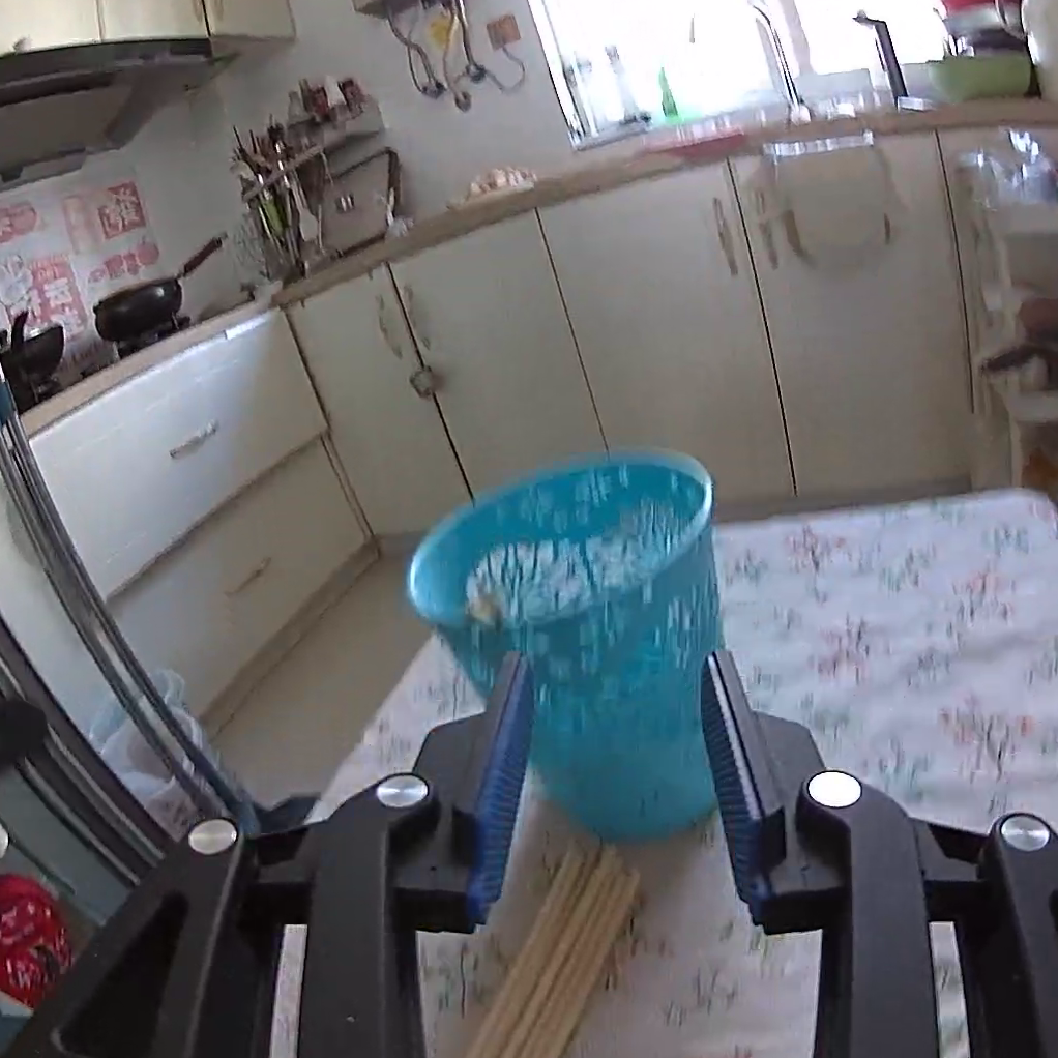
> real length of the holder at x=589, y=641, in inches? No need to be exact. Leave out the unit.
7
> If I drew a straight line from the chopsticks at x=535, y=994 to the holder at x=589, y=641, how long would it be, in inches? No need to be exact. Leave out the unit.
7
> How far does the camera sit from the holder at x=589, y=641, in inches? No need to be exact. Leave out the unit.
9
